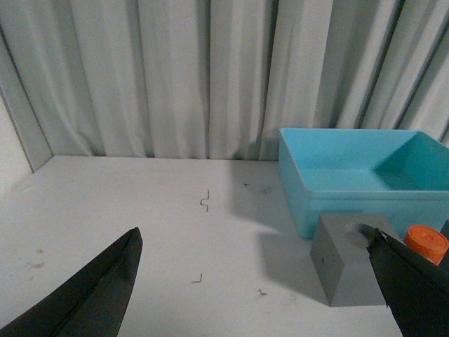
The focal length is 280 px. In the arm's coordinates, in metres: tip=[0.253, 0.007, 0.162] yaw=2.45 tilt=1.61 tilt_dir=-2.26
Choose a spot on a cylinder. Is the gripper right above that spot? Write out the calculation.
Cylinder: pixel (427, 241)
Where the gripper would land: below the picture
Offset right in the picture ≈ 0.256 m
Offset up in the picture ≈ 0.190 m
Picture right, in the arm's axes = (cos(yaw), sin(yaw)) = (cos(2.45), sin(2.45)) = (-0.770, 0.638)
Picture up, in the arm's axes = (-sin(yaw), cos(yaw)) = (-0.638, -0.770)
Move = offset right * picture right + offset up * picture up = 0.256 * (-0.770, 0.638) + 0.190 * (-0.638, -0.770) = (-0.318, 0.017) m
Goal = tip + move = (0.253, 0.007) + (-0.318, 0.017) = (-0.065, 0.024) m
Distance to move = sqrt((-0.318)^2 + 0.017^2) = 0.318 m
Lined up (within 0.02 m)? 0.318 >= 0.02, so no
